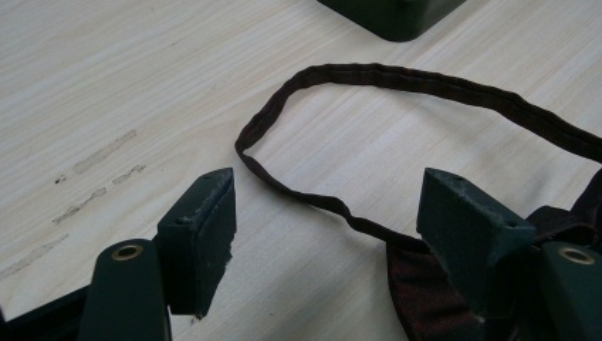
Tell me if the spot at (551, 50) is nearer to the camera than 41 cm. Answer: yes
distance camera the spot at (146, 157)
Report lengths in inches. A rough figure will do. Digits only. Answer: 7
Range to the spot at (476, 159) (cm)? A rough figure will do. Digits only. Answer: 16
